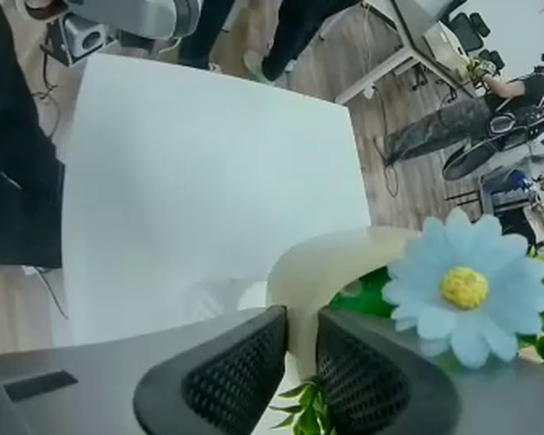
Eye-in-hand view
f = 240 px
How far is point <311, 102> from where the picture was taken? 0.562 metres.
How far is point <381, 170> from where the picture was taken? 1.934 metres.
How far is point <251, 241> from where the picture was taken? 0.455 metres.
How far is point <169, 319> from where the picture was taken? 0.379 metres.
